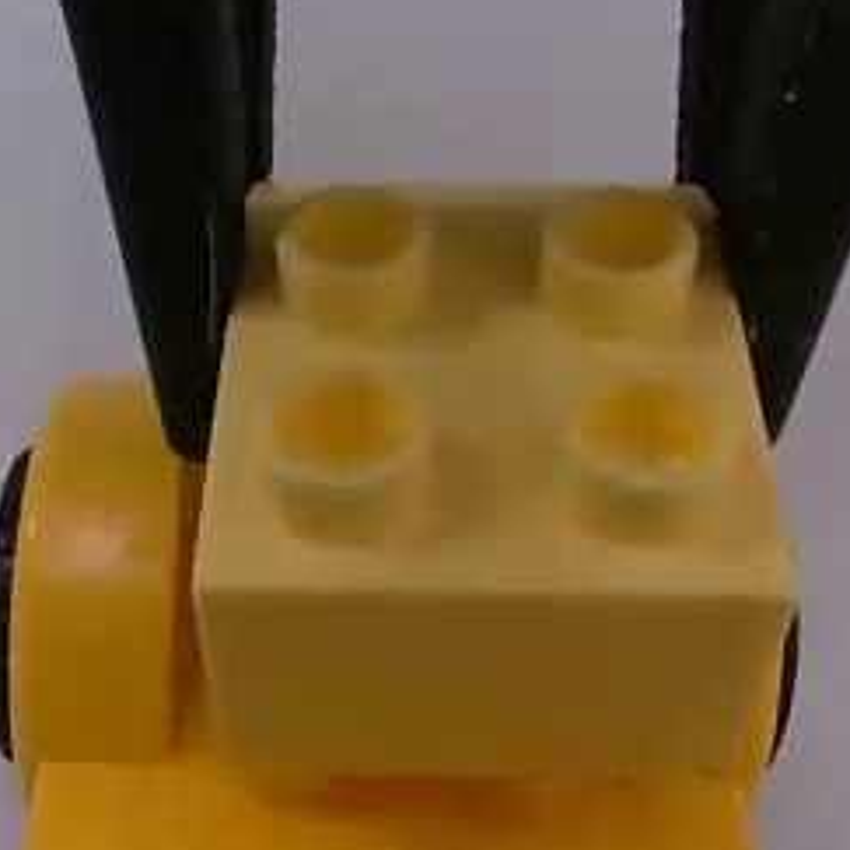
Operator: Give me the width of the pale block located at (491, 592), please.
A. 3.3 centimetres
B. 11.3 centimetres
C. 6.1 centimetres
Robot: A. 3.3 centimetres
